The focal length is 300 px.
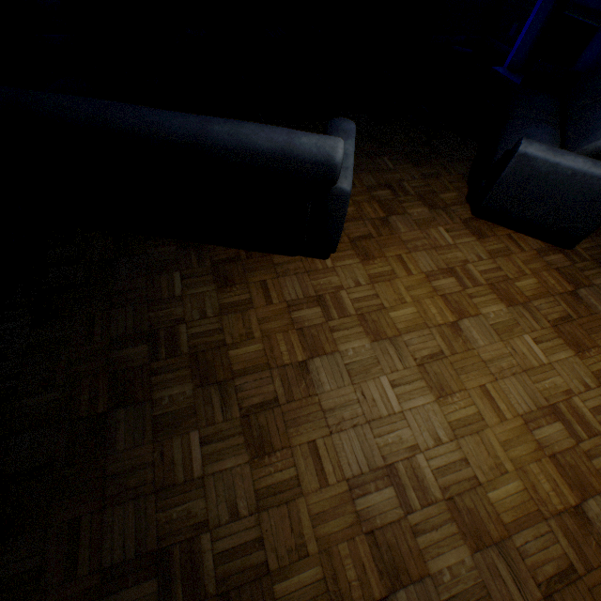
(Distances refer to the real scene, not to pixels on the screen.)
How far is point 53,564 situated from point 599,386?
3.44 m

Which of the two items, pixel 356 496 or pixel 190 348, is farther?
pixel 190 348

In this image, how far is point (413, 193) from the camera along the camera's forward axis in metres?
3.28

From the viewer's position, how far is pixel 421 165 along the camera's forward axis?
3.61 metres

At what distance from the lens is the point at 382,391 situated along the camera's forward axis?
6.57 ft

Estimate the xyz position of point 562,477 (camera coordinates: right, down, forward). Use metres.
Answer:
(1.56, 1.06, 1.79)

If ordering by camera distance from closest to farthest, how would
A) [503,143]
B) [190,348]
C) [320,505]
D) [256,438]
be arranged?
[320,505] → [256,438] → [190,348] → [503,143]

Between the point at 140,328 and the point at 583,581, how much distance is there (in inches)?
115

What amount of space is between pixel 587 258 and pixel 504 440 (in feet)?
7.29

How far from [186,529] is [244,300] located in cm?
142

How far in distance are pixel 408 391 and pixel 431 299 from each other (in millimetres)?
847

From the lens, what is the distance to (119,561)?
4.70 ft

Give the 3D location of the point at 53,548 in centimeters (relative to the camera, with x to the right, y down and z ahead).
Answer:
(-118, 119, 144)

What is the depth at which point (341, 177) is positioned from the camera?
6.67 feet

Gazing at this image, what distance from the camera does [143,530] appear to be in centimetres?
150

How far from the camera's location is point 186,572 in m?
1.43

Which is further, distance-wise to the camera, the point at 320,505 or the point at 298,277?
the point at 298,277

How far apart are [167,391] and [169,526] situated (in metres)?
0.70

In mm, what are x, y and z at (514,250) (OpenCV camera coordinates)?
(2058, -484, 2895)

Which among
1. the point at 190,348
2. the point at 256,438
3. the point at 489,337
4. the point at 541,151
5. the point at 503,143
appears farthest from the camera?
the point at 503,143

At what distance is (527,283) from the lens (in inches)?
105

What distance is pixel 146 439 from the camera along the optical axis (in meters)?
1.73

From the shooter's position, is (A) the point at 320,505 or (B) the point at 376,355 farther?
(B) the point at 376,355
